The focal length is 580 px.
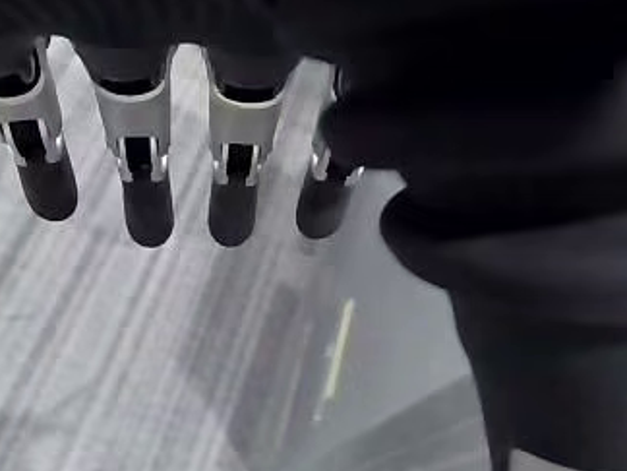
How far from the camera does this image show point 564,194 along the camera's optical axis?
0.06 metres

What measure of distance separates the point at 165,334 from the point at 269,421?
0.450ft

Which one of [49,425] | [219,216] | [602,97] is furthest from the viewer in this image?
[49,425]

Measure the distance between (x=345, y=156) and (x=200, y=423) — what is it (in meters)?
0.51

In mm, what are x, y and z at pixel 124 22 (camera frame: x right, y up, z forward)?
(-25, 27, 79)

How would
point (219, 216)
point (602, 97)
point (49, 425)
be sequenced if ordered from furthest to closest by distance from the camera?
1. point (49, 425)
2. point (219, 216)
3. point (602, 97)

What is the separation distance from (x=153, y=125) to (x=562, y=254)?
0.372 ft

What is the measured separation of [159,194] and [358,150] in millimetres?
115

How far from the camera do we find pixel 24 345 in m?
0.53

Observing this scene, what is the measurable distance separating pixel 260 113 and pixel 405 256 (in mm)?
73

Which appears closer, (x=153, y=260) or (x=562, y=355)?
(x=562, y=355)

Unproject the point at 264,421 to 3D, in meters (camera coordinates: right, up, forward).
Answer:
(-0.049, -0.184, 0.556)

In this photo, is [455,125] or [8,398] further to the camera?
[8,398]

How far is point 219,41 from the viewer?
8.5 cm

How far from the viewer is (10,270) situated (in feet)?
1.84

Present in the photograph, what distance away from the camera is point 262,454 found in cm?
53.9

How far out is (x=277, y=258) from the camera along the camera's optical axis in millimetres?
659

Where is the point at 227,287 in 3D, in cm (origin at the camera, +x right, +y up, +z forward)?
(-9.3, -5.7, 62.1)

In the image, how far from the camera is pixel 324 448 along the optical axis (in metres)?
0.43

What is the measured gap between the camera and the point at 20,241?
1.900 ft

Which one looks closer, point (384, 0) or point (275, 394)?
point (384, 0)

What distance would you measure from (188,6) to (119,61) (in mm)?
34

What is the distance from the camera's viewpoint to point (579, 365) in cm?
6.6
